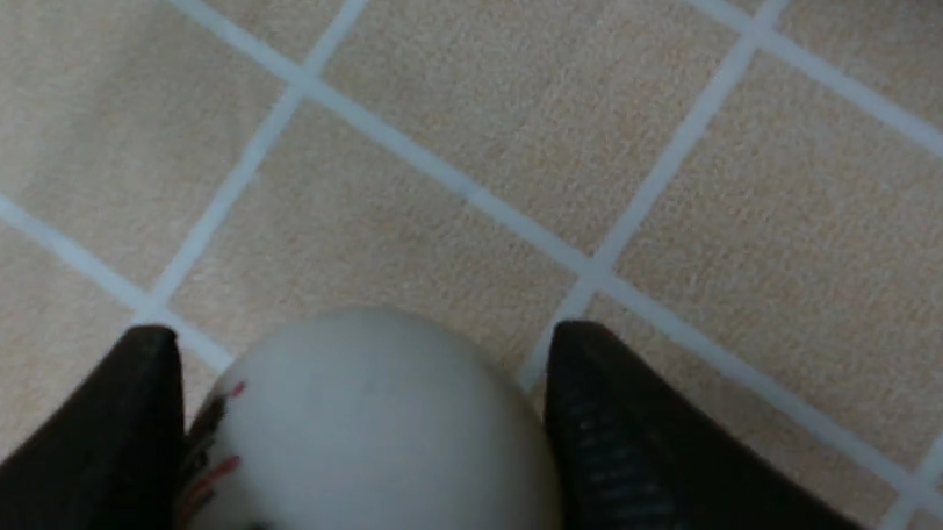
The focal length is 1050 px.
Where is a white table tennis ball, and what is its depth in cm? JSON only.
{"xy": [364, 429], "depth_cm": 9.6}
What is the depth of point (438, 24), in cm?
14.6
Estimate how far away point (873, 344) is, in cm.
13.5
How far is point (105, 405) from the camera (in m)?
0.10
